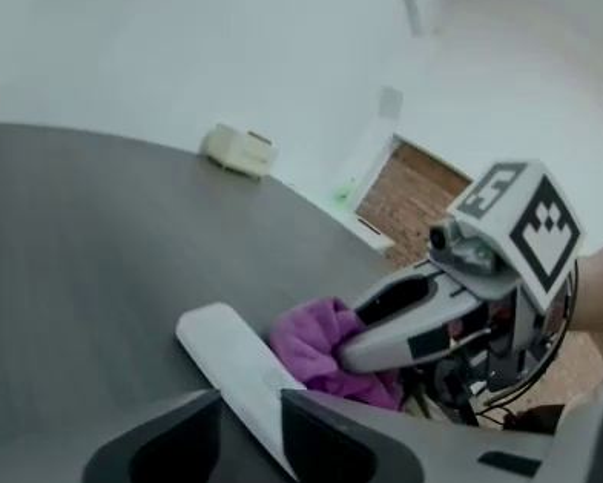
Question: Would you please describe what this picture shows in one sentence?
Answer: A gripper's camera looks over a dark grey table where a long white object lies between its fingertips, while a second gripper bearing a black-and-white marker cube holds a purple cloth against it.

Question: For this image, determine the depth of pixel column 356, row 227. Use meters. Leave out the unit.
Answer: 1.147

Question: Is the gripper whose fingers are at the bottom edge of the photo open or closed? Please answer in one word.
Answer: Open

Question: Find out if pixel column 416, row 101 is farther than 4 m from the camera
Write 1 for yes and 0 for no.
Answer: 0

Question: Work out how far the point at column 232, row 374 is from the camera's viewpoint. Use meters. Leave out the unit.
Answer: 0.115

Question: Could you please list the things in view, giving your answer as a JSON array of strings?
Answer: ["dark grey table", "long white object", "purple cloth", "hand-held gripper with a marker cube", "black gripper fingertips", "small cream-coloured box-like object", "white wall", "cables"]

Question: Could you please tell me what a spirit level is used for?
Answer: A spirit level is used to check whether a surface is perfectly horizontal or vertical.

